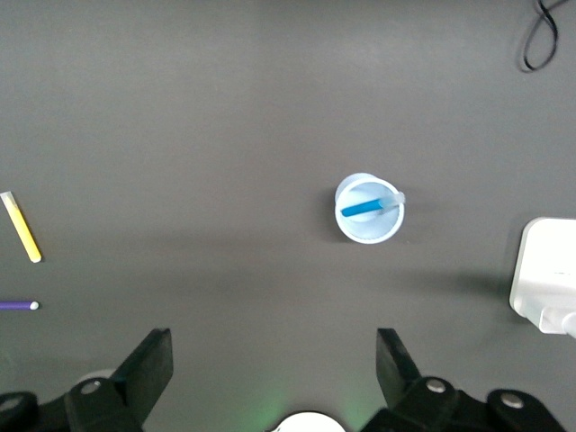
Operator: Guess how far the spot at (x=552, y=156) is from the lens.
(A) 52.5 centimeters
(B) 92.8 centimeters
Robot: A
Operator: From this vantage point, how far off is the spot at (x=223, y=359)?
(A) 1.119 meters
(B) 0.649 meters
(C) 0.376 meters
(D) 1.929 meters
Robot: B
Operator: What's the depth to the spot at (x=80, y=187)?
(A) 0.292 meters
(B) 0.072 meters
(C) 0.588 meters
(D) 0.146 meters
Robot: C
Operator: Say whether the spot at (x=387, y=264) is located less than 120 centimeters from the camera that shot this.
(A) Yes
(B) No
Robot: A
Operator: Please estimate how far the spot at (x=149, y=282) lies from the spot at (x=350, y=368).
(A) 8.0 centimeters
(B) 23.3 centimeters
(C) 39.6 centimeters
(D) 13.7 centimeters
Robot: C
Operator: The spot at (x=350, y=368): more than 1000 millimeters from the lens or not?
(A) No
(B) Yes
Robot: A
